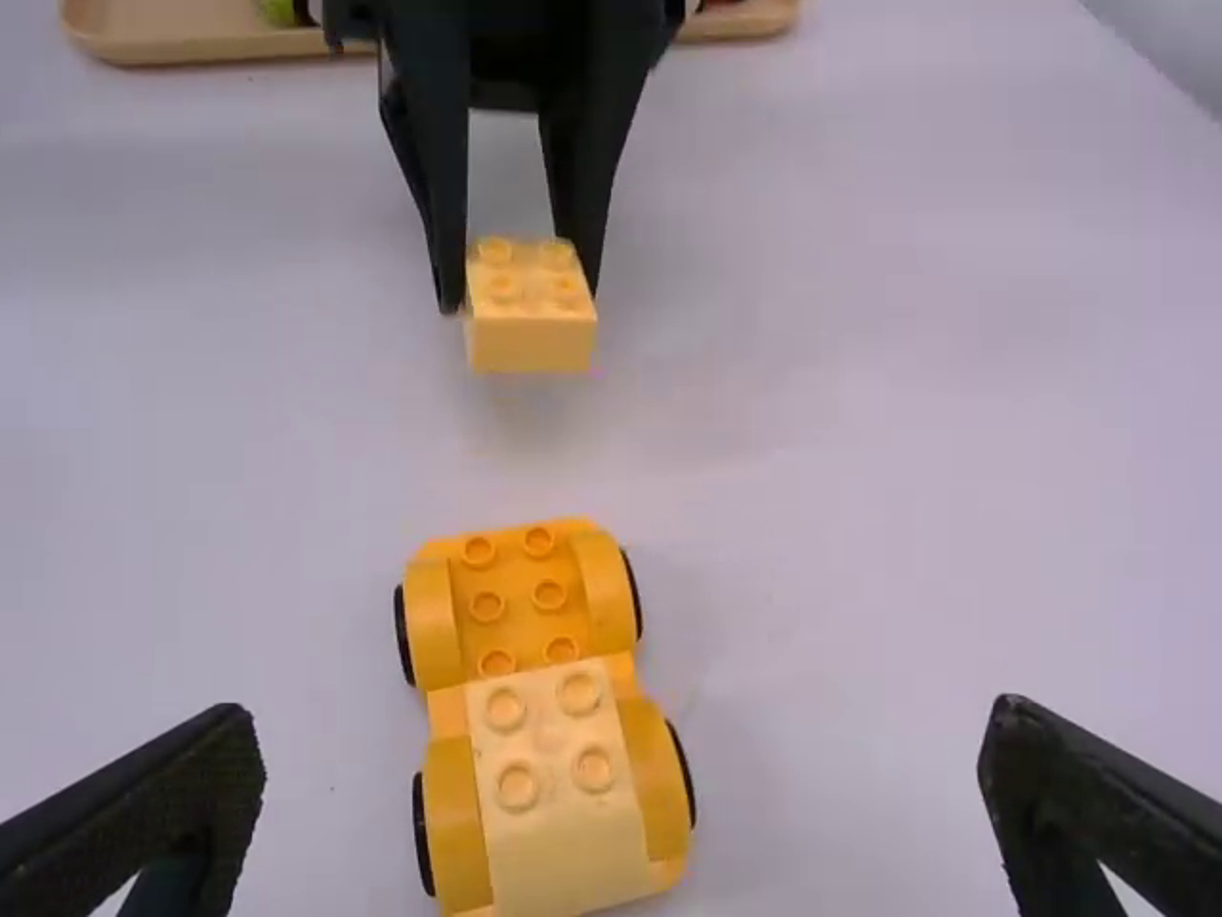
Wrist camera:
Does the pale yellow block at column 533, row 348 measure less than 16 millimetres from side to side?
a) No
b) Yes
a
